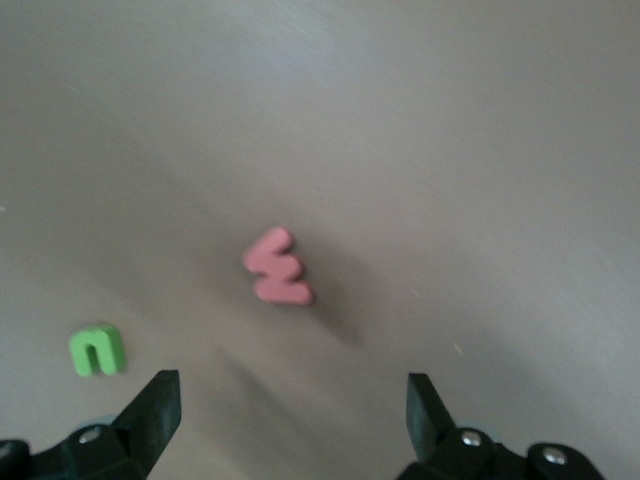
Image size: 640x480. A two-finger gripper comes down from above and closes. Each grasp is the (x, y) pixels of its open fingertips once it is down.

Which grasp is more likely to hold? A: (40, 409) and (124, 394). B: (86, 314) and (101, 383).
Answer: B

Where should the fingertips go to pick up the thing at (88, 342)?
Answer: [[60, 353], [138, 344]]

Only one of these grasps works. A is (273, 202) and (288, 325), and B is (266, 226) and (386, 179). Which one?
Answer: A

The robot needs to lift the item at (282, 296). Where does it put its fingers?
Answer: [[235, 285], [323, 253]]

